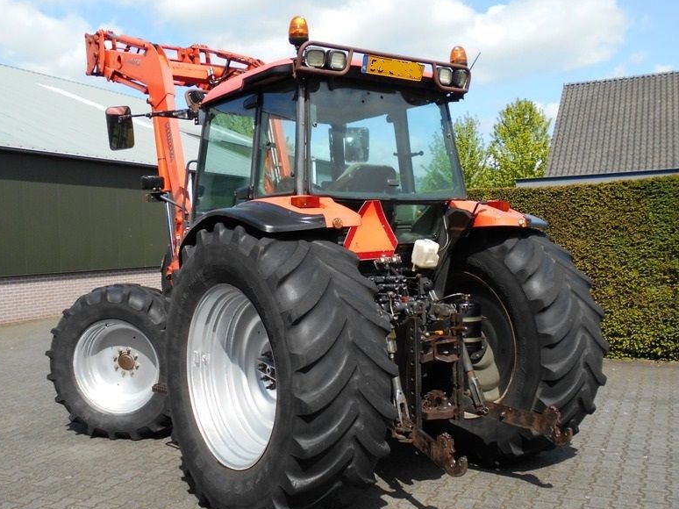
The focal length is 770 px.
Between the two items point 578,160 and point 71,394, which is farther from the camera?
point 578,160

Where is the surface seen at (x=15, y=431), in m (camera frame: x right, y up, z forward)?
(-2.63, -1.43, 6.18)

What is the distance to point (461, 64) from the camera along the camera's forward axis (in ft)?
16.5

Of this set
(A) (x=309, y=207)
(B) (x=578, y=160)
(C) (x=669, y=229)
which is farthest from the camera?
(B) (x=578, y=160)

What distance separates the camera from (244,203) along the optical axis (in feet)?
14.9

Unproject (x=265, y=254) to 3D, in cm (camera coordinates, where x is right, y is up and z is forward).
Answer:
(-37, 0, 384)

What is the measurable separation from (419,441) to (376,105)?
6.92ft

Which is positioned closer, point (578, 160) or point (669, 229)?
point (669, 229)

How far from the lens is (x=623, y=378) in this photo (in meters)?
8.31

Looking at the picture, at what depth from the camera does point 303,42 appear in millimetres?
4283

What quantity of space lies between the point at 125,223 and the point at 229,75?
10043 mm

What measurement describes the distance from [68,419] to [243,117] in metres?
3.22

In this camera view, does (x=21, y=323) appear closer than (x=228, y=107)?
No

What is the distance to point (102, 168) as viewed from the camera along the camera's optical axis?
52.5 feet

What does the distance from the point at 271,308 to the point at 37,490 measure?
2.15 metres

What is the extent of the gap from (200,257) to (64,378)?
2.43 m

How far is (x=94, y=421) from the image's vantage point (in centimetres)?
584

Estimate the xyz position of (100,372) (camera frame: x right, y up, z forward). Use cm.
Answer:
(-190, -94, 607)

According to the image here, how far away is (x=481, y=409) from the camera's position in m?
4.50

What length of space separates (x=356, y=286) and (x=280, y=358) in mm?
509

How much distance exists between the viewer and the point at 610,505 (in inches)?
170

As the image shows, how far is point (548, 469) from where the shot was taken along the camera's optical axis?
4964 millimetres

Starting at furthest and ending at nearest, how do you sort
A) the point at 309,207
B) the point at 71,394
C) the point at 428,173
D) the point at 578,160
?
the point at 578,160, the point at 71,394, the point at 428,173, the point at 309,207
